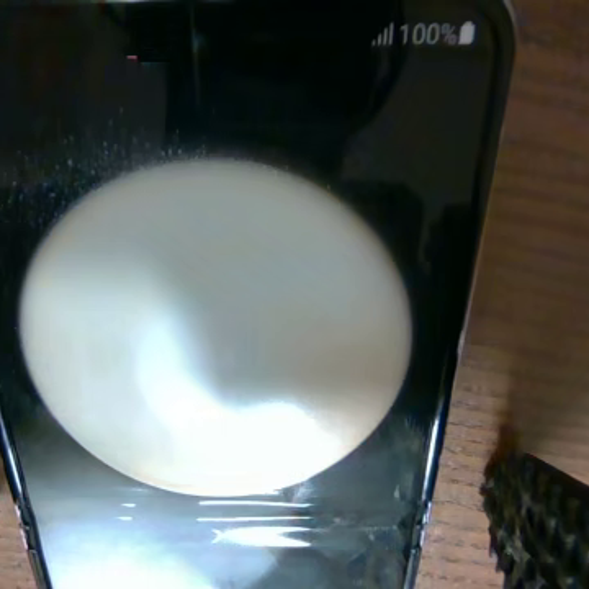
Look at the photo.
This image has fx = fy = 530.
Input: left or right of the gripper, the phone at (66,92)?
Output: Left.
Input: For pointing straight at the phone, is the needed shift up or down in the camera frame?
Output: Up.
